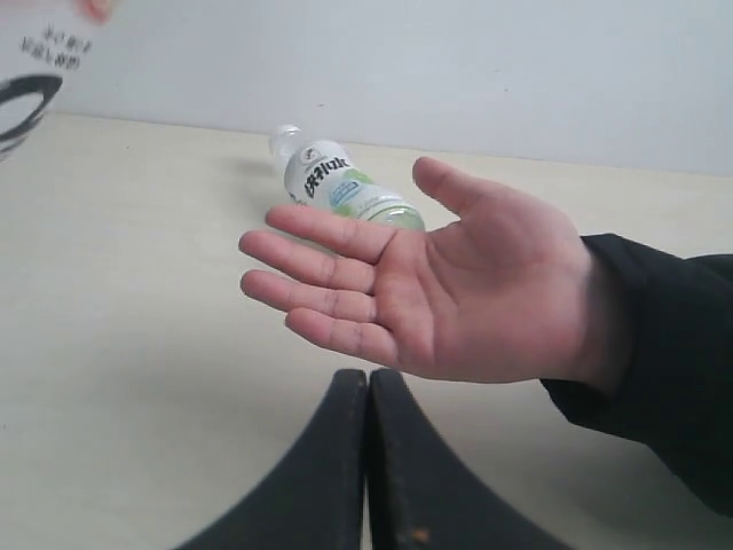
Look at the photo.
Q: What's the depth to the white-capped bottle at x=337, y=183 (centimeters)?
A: Around 43 centimeters.
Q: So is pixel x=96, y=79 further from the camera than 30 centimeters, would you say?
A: yes
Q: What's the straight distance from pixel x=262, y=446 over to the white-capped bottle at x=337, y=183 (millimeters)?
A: Around 196 millimeters, point to point.
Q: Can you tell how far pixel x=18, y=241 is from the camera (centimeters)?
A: 48 centimeters or so.
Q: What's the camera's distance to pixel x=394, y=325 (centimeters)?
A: I'd say 24 centimeters.
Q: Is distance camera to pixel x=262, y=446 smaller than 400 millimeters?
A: yes
